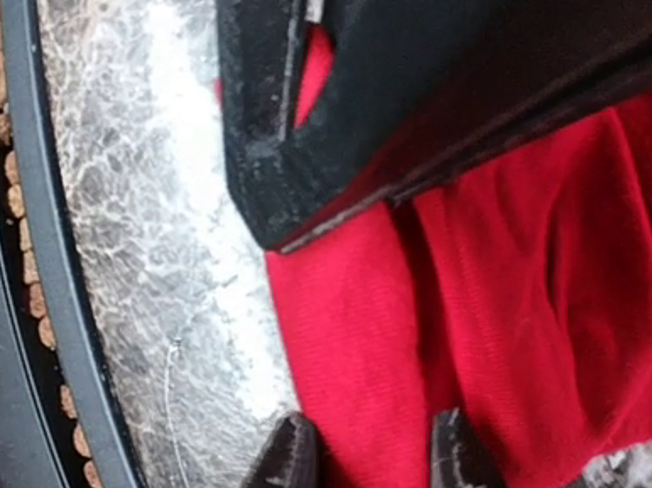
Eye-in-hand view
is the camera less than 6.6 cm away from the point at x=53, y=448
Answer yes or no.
no
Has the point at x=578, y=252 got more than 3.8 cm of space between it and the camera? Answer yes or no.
yes
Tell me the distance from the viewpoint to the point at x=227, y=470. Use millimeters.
106 mm from the camera.
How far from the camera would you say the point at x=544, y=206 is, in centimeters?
9.1 cm.
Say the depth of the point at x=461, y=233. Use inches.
Somewhere near 3.5 in.
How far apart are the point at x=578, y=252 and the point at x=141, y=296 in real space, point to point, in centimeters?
That's roughly 8.1 cm.
